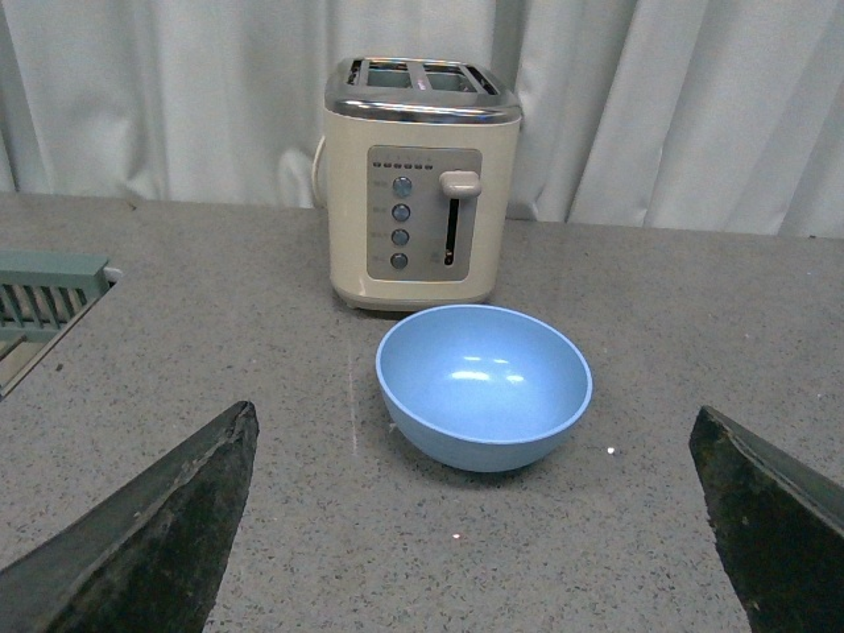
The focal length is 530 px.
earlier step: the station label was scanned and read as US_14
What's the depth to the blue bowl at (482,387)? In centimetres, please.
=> around 39.5 cm
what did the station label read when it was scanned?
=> the station label read US_14.
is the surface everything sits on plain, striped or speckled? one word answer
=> speckled
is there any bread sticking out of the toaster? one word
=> no
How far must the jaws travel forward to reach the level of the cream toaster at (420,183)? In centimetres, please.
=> around 32.6 cm
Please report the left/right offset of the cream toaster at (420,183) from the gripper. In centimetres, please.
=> 1.1 cm to the left
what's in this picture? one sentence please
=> a blue bowl sits in front of a cream toaster on a grey-brown surface, with a pale curtain behind and dark gripper fingers at the lower edges.
